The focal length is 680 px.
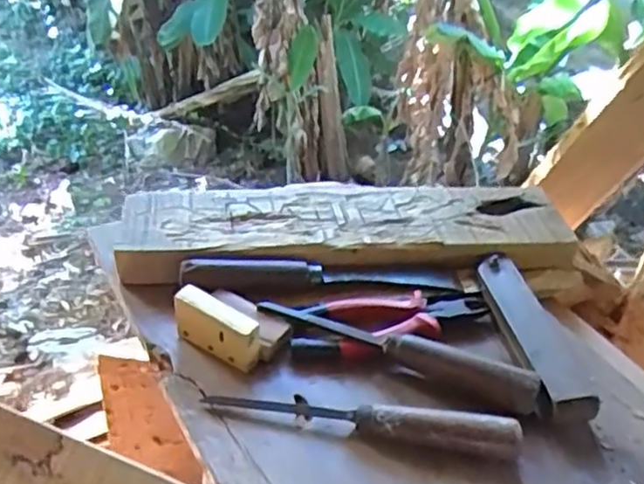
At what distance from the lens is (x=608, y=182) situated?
1.037m

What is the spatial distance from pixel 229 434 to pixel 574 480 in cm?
25.7

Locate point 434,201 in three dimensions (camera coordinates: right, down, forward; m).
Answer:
(0.122, -0.044, 0.738)

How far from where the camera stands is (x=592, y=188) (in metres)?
1.039

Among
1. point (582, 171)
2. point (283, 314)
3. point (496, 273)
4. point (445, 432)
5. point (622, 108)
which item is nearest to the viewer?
point (445, 432)

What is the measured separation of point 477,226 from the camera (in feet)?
2.311

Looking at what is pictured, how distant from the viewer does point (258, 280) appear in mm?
639

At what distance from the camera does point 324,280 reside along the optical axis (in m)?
0.650

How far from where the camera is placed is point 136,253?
641 millimetres

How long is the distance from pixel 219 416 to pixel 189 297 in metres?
0.102

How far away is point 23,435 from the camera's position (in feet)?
0.846

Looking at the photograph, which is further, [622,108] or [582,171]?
[582,171]

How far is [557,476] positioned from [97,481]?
13.99 inches

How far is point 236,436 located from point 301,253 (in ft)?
0.654

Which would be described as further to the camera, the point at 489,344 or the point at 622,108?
the point at 622,108

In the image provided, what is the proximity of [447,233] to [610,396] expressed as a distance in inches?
8.46

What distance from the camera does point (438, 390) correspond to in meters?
0.563

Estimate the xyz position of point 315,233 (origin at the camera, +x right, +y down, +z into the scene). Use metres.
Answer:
(-0.007, -0.008, 0.678)

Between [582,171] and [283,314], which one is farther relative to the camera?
[582,171]

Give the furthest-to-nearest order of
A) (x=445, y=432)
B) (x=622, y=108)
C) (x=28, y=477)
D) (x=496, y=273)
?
1. (x=622, y=108)
2. (x=496, y=273)
3. (x=445, y=432)
4. (x=28, y=477)

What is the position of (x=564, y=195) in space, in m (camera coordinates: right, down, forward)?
(0.366, -0.071, 1.030)

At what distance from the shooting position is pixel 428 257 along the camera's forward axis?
67.5 centimetres

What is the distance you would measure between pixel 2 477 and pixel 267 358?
33.3 centimetres
